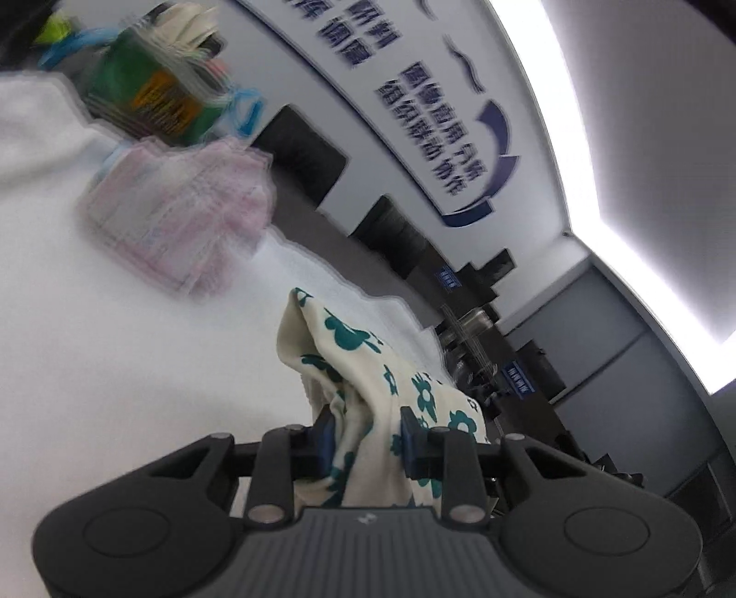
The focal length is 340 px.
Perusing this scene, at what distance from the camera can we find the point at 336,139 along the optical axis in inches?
87.73

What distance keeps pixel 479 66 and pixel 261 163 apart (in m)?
2.77

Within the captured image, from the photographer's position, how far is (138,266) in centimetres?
24.8

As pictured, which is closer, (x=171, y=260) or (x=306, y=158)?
(x=171, y=260)

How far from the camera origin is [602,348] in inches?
132.39

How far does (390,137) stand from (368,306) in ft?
7.16

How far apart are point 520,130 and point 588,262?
2065mm

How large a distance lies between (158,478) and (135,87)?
58.8 cm

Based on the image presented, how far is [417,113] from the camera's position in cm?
225.0

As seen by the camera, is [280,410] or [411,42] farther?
[411,42]

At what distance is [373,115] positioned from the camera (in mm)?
2171

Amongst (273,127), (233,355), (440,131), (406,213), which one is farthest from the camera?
(406,213)

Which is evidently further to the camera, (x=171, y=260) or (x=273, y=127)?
(x=273, y=127)

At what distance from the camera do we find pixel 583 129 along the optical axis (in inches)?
97.10

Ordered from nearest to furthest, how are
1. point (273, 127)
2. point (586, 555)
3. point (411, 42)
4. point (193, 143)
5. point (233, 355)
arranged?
1. point (586, 555)
2. point (233, 355)
3. point (193, 143)
4. point (273, 127)
5. point (411, 42)

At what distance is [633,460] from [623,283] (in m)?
2.06

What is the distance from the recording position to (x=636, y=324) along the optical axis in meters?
3.17

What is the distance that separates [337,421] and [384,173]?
280.0 centimetres

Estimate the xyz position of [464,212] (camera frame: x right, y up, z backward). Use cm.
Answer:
(94.6, 119.1, -313.2)

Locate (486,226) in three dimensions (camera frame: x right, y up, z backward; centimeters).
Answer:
(125.1, 113.6, -335.3)

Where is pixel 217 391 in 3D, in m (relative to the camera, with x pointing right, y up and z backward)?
(-0.126, -0.048, -0.265)

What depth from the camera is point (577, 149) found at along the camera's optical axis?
2.65m

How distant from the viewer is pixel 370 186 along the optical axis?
2.63 meters
